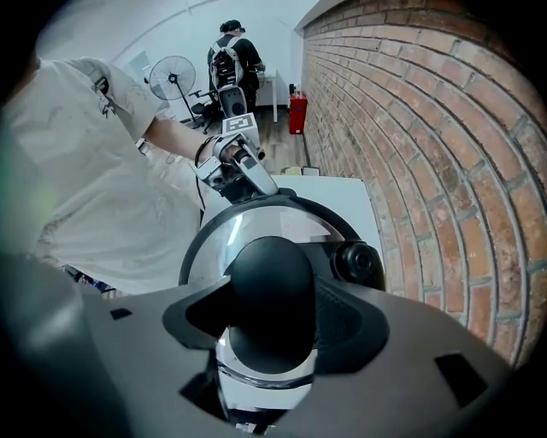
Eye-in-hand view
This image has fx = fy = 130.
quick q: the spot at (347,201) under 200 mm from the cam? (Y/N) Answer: N.
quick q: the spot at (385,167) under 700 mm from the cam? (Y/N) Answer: Y.
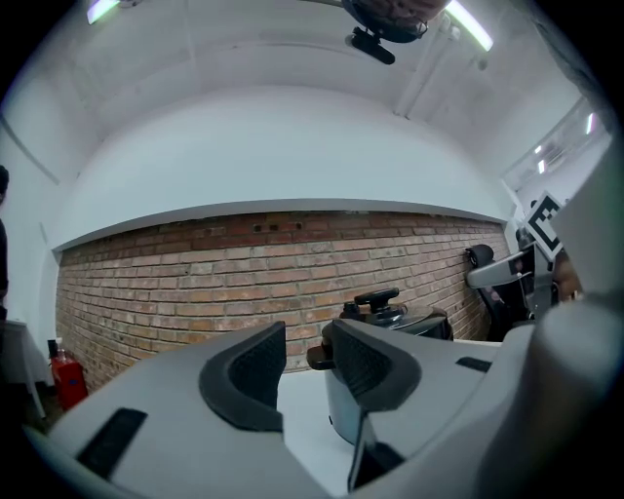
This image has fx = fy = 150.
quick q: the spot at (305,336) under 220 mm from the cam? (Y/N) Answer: N.
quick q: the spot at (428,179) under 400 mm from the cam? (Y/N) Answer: N.
